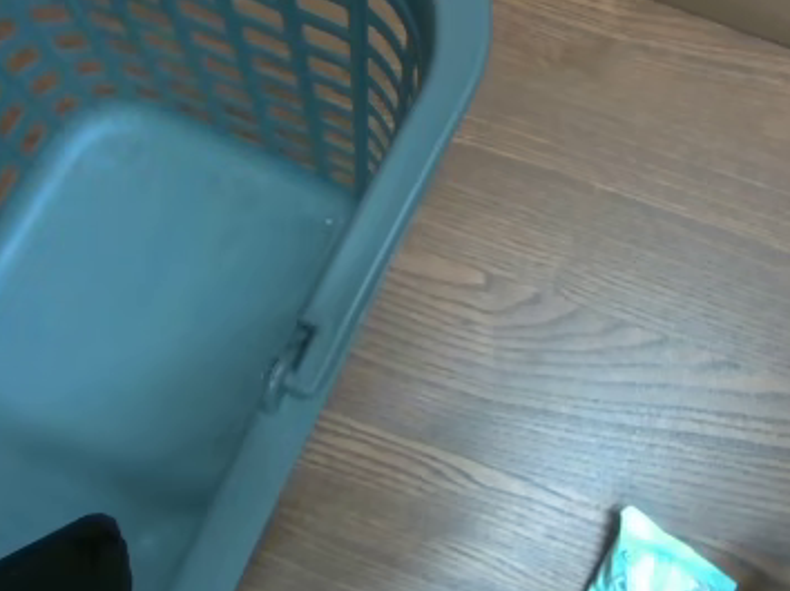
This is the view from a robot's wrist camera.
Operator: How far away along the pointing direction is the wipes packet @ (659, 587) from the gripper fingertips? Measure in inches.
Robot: About 9.7 inches.
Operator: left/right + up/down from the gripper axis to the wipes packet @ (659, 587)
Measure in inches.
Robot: Move 3.9 inches right and 10.9 inches down.
